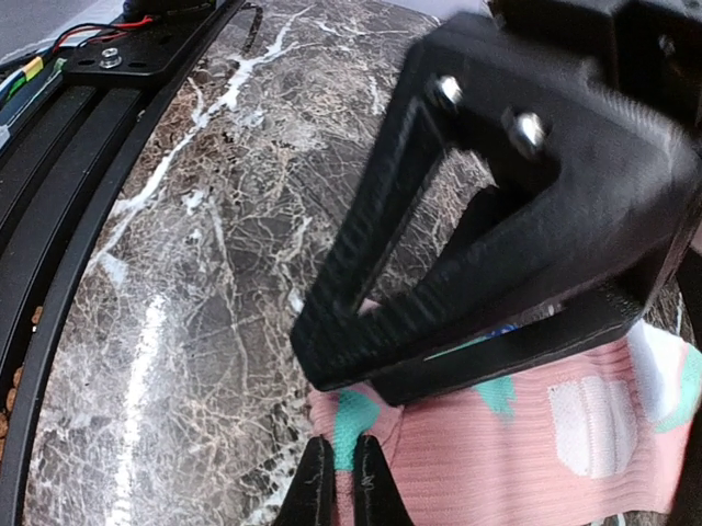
In the gripper's frame, the pink-and-mint knitted cloth sock sits relative to its pointing line, up or down, at 2.2 cm down.
The axial distance from the jaws to the pink-and-mint knitted cloth sock is 1.1 cm.
The side offset from the fingertips to the pink-and-mint knitted cloth sock works out to 8.7 cm right.
